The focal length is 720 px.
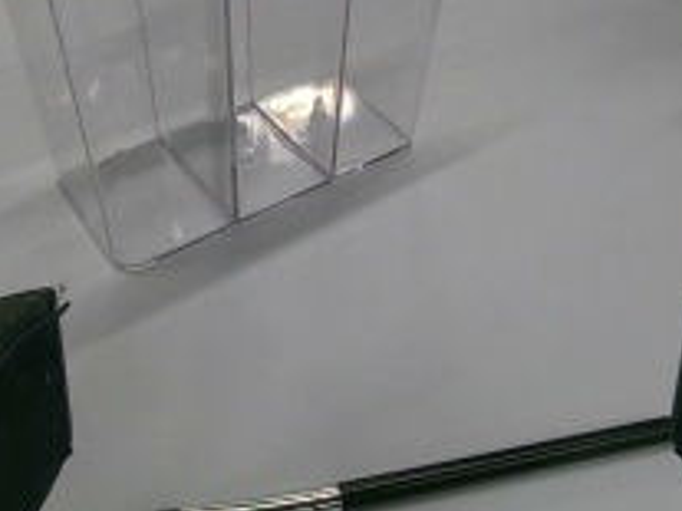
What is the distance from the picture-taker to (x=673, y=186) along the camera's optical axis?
280mm

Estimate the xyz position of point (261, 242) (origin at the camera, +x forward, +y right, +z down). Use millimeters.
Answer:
(244, -27, -4)

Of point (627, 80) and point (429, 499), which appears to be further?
point (627, 80)

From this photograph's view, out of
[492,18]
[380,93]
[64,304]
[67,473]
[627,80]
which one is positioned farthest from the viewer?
[492,18]

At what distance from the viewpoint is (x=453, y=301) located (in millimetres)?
232

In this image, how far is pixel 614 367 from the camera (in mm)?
220

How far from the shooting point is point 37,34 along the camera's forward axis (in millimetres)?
181

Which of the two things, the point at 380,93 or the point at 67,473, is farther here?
the point at 380,93

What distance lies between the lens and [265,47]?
0.202 meters

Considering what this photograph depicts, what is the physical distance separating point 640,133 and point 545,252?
0.088m

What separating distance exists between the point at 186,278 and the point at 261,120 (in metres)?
0.056

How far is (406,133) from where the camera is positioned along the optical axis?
277 mm

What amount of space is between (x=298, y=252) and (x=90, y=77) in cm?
9.3

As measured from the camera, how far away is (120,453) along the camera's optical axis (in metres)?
0.187

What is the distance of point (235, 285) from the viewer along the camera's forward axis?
0.230 m

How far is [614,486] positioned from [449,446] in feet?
0.145

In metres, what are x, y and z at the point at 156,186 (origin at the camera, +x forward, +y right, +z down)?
(0.211, -0.055, -0.021)

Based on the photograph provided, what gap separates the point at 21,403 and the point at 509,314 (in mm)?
176

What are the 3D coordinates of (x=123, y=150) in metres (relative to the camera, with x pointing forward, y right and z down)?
(0.195, -0.060, -0.029)

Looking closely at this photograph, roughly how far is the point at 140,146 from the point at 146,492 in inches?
3.69

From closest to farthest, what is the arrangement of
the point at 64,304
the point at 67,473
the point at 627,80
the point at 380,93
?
the point at 67,473 < the point at 64,304 < the point at 380,93 < the point at 627,80

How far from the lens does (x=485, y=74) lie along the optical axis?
32.4 cm

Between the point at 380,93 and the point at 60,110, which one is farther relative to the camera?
the point at 380,93
